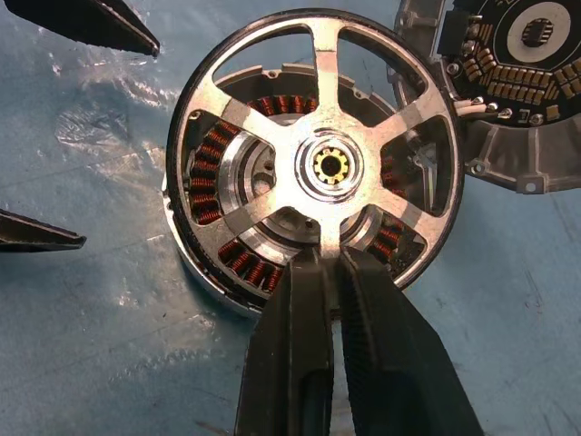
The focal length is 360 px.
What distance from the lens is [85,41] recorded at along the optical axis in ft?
0.435

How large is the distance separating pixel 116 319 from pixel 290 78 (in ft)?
0.343

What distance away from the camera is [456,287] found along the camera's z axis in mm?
157

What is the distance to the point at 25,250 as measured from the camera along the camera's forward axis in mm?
98

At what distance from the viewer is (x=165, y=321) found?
0.127 metres

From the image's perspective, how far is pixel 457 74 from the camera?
0.123m

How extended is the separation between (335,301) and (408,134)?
59 millimetres

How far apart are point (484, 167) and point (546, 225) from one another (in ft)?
0.304

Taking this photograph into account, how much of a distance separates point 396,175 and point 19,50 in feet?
0.526

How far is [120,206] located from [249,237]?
0.060m

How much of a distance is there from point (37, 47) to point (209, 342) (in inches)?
5.59

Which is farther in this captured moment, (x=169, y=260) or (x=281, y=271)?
(x=169, y=260)

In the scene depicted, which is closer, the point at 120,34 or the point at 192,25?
the point at 120,34

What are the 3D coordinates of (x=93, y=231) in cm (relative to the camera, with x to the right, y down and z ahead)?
(-7.2, 0.4, 13.1)

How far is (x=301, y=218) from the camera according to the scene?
10.9cm

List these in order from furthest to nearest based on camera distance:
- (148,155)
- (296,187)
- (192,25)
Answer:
(192,25)
(148,155)
(296,187)

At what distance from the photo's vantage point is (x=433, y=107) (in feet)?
0.330

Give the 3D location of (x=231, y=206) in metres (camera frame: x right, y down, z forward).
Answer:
(-0.018, -0.004, 0.111)

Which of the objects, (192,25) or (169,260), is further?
(192,25)

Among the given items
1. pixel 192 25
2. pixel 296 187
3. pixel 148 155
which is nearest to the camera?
pixel 296 187

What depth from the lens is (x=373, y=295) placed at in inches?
2.86

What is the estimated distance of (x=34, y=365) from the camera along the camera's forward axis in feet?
0.374

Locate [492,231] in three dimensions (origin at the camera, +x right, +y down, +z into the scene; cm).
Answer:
(9.9, 0.5, 17.1)
